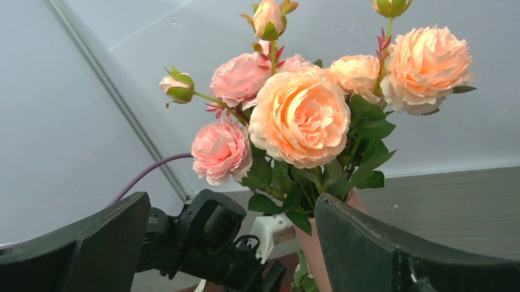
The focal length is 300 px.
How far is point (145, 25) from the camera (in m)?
0.818
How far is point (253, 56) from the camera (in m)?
0.279
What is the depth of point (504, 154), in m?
0.622
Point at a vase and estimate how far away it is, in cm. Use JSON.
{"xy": [308, 241], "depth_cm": 37.3}
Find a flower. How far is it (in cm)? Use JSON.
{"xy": [221, 147], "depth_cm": 28.6}
